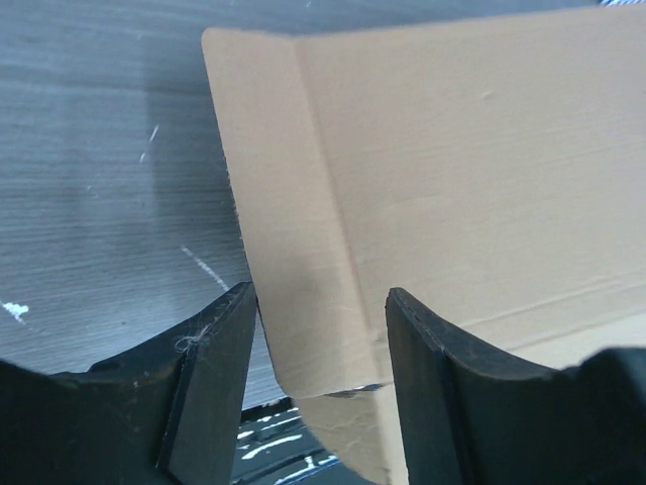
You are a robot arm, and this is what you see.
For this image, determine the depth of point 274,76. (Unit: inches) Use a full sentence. Looking through the camera, point 274,76 is about 7.3 inches away.
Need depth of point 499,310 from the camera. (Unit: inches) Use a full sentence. The estimated depth of point 499,310 from the camera is 7.5 inches.
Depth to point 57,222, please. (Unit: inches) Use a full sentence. Point 57,222 has a depth from the camera of 8.9 inches.
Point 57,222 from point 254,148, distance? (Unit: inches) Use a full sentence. As the crow flies, point 57,222 to point 254,148 is 5.4 inches.
